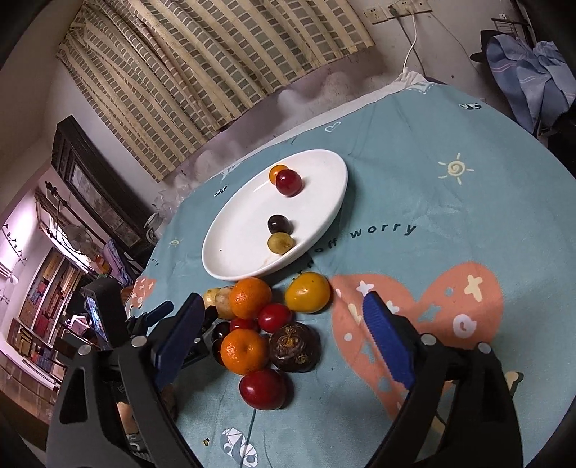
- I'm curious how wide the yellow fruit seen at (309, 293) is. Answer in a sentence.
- The width of the yellow fruit seen at (309, 293) is 3.7 cm.
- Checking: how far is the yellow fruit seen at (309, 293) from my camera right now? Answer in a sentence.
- The yellow fruit seen at (309, 293) appears at a camera distance of 18.8 cm.
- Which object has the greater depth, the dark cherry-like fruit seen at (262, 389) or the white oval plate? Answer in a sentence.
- Between the dark cherry-like fruit seen at (262, 389) and the white oval plate, the greater distance from the camera belongs to the white oval plate.
